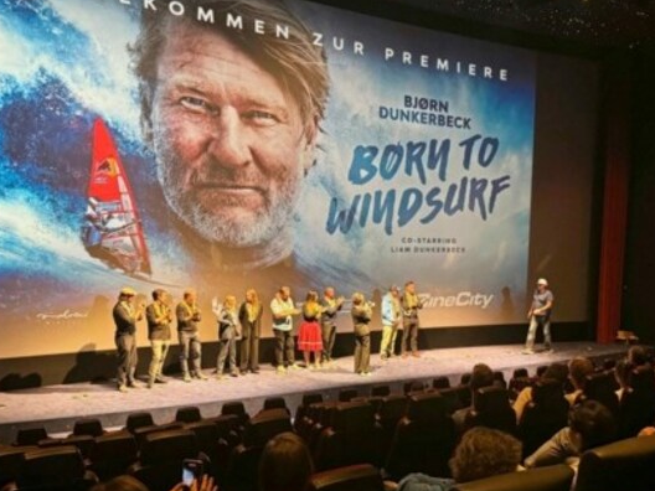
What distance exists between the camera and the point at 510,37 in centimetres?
1191

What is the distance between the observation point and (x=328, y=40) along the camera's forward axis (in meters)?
10.2

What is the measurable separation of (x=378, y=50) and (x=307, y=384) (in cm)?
560

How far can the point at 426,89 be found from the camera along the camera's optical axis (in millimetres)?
11242

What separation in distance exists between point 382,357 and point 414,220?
96.3 inches

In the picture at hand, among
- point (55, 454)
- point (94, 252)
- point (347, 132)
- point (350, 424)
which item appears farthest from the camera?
point (347, 132)

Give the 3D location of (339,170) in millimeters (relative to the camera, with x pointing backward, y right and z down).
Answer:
(-10471, 195, -1191)

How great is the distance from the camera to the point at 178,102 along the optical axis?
909 cm

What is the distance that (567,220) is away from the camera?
12788mm

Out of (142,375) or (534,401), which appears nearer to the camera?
(534,401)

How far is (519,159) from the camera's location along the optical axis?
12146 millimetres

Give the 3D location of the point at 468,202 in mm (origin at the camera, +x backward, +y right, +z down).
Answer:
(-11734, 2546, -774)

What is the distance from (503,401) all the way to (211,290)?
5.72 metres

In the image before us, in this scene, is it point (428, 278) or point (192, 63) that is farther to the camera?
point (428, 278)

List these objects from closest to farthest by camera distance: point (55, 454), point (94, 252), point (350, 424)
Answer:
point (55, 454) < point (350, 424) < point (94, 252)

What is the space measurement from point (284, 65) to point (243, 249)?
2.80 m

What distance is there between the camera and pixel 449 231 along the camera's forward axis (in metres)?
11.6

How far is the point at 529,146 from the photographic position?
12.2m

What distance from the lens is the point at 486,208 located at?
11899 millimetres

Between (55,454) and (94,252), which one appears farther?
(94,252)

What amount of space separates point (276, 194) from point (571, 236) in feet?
21.0

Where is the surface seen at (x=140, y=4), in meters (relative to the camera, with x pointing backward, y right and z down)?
(-8.85, -2.42, -3.15)

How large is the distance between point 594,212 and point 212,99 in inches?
318
